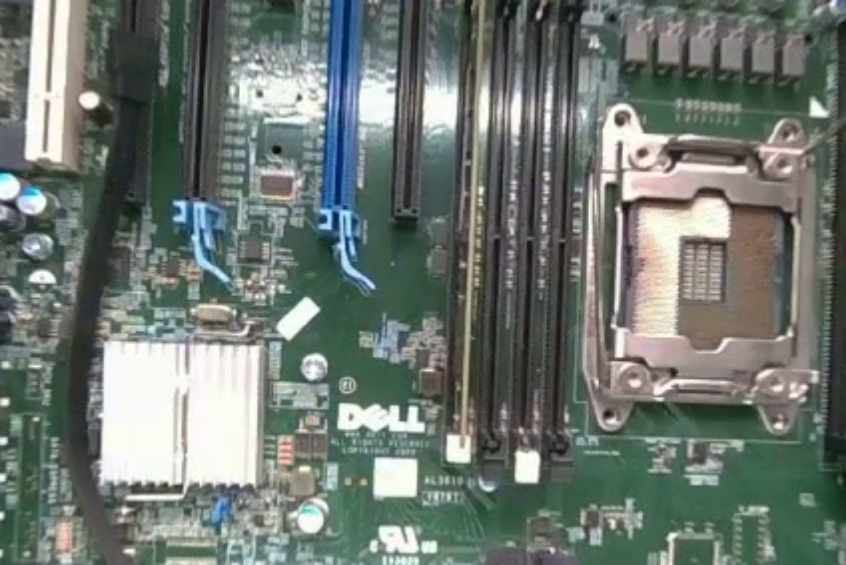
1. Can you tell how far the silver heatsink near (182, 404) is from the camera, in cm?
22.6 centimeters
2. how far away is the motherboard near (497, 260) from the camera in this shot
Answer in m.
0.243 meters
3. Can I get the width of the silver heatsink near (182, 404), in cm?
4.5 centimeters
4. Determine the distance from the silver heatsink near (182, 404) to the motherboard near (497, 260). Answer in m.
0.102 meters
